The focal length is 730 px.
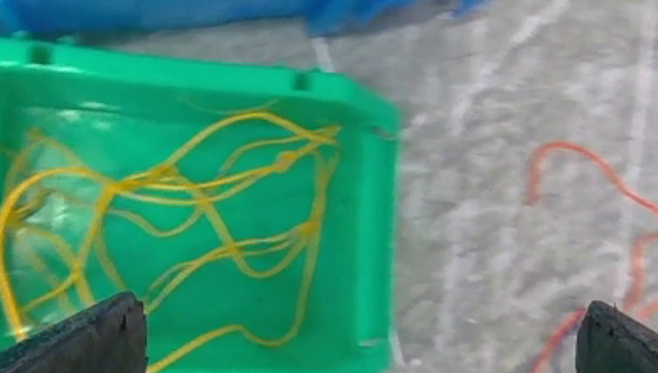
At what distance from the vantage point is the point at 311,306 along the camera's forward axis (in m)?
0.345

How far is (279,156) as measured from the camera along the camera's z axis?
0.345m

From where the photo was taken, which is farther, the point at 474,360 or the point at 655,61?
the point at 655,61

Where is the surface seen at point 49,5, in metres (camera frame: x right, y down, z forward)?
(-0.096, -0.062, 0.264)

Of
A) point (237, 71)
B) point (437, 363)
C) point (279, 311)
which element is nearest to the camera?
point (237, 71)

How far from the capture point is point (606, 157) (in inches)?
15.59

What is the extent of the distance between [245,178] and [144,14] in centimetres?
8.3

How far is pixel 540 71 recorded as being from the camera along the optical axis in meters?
0.388

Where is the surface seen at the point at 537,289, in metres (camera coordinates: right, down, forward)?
(0.112, 0.055, 0.381)

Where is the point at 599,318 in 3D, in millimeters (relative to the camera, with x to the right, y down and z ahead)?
(50, 24, 129)

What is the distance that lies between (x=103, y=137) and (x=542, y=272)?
0.752ft

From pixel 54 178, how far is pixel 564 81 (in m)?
0.260

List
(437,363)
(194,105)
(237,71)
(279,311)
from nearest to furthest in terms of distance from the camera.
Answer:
(237,71) → (194,105) → (279,311) → (437,363)

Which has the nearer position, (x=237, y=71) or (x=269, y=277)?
(x=237, y=71)

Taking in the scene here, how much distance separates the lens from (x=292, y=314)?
13.53 inches

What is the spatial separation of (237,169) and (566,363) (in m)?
0.204

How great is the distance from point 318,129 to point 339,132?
1.0cm

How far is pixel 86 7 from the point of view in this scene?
28.1cm

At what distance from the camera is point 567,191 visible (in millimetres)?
389

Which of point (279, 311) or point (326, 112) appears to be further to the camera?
point (279, 311)

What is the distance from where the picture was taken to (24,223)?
318 millimetres

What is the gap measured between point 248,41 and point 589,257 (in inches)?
8.41

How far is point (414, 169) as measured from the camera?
367 mm
